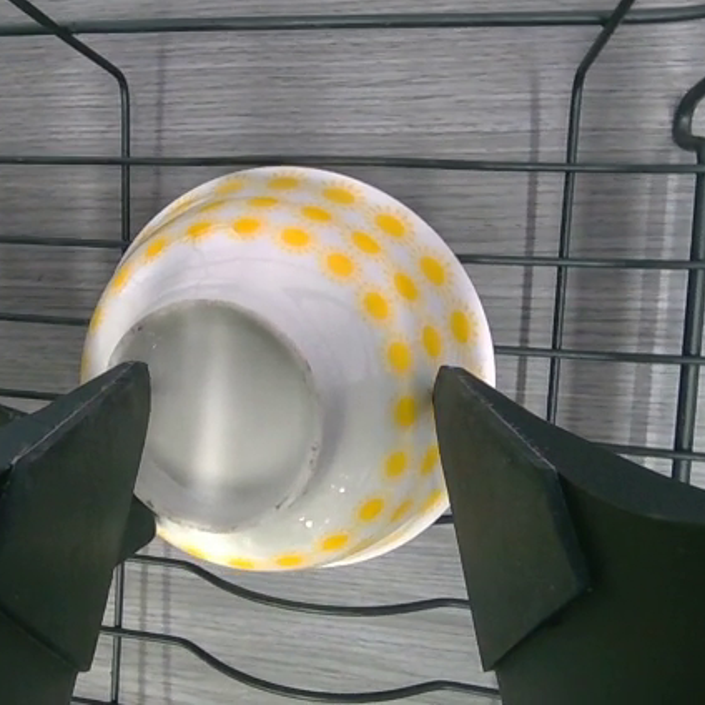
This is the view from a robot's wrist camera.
A gripper closing on the sun-spotted bowl needs an opening of about 3.6 inches.
From where the picture was taken, the rack is about 7.9 inches away.
From the sun-spotted bowl seen at <291, 306> to the rack seen at <572, 165> it is 4.5 inches.
The camera is separated from the sun-spotted bowl by 5.5 inches.
